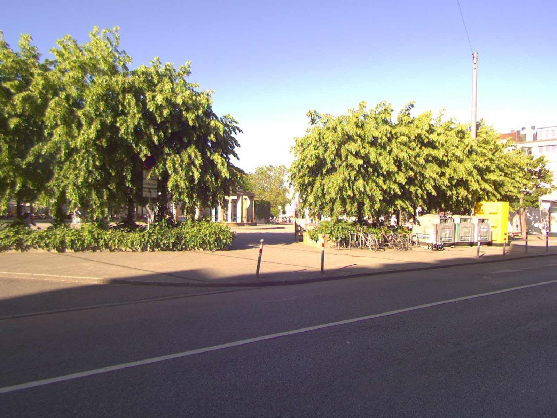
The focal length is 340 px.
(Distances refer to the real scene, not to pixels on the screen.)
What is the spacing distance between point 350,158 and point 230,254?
683 cm

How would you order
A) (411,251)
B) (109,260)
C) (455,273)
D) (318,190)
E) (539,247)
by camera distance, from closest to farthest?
1. (455,273)
2. (109,260)
3. (411,251)
4. (318,190)
5. (539,247)

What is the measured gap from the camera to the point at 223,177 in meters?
15.3

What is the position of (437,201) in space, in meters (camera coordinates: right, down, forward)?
(9.45, -0.43, 20.45)

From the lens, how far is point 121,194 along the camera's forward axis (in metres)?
13.7

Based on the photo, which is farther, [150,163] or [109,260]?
[150,163]

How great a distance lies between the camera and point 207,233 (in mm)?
13855

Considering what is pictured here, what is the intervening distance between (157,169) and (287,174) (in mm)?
6824

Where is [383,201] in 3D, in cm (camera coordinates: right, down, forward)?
(512, -36, 1676)

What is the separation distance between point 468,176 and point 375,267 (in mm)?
11564

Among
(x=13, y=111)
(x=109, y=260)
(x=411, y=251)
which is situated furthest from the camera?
(x=411, y=251)

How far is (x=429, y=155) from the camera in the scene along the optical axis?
1826cm

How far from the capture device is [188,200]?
46.4ft

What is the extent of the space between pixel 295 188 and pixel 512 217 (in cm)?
2640

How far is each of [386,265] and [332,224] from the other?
549 centimetres

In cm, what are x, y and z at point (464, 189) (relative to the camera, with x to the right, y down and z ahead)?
(1038, -105, 1928)

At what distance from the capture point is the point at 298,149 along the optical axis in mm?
18139

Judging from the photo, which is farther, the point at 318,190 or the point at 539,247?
the point at 539,247

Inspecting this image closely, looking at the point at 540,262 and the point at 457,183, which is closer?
the point at 540,262

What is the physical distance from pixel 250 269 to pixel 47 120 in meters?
8.18

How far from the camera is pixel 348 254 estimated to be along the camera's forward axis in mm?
13276

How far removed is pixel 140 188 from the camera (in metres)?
12.9

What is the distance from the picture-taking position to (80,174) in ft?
37.4
